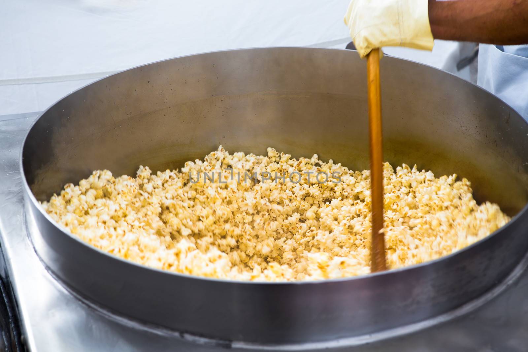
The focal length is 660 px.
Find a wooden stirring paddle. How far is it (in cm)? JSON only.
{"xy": [376, 160], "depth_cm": 128.5}
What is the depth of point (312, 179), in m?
1.678
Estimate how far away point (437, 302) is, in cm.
105.2
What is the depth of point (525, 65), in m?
1.510
